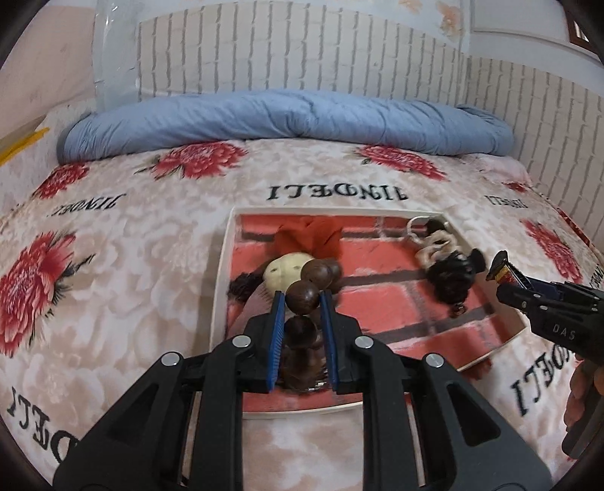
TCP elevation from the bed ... 3.1 in.
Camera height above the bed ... 7.3 in.
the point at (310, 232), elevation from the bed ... 2.1 in.
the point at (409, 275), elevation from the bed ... 0.0 in.
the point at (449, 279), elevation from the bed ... 0.8 in.
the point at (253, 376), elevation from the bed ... 4.4 in.
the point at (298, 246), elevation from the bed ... 1.6 in.
